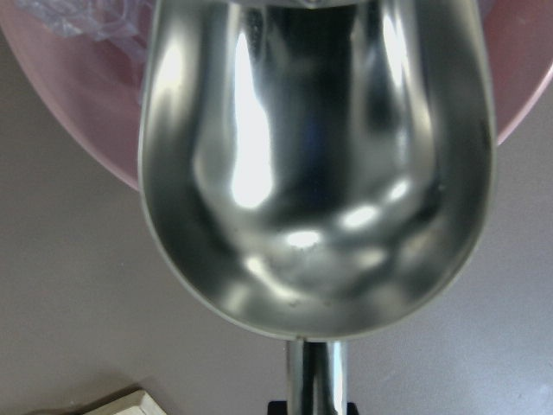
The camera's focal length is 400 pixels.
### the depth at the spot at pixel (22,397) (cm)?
Looks like 30.8 cm.

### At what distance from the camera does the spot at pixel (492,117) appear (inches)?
Its depth is about 5.0 in.

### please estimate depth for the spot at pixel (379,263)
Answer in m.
About 0.123 m from the camera.

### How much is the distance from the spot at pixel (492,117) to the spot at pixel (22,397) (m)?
Roughly 0.367 m.

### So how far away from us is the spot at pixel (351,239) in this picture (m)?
The camera is 0.123 m from the spot at pixel (351,239).

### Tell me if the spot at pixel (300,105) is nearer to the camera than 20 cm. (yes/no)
yes

